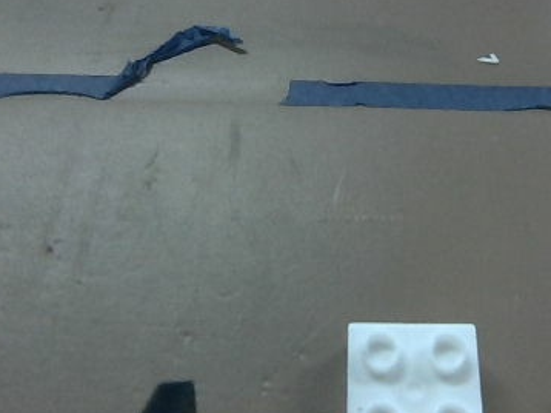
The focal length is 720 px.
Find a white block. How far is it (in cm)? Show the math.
Position in the image: (413, 373)
Endpoints: (348, 398), (480, 398)
Size in the image = 480 - 348 = 132 px
Physical size ≈ 3.1 cm
Depth = focal length × physical size / size in the image = 720 × 3.1 / 132 = 16.9 cm
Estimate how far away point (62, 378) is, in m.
0.190
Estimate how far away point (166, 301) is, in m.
0.201
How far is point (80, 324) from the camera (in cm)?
19.7
